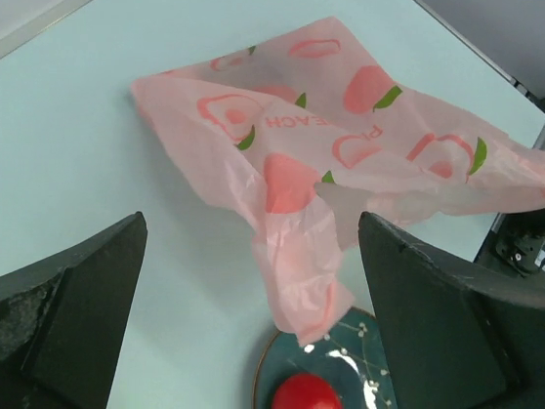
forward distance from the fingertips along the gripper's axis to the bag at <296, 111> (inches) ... 8.9
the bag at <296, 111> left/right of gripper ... right
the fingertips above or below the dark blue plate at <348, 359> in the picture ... above
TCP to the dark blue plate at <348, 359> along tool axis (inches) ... 1.5
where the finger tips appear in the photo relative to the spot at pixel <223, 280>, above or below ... above
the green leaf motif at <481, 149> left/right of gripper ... right
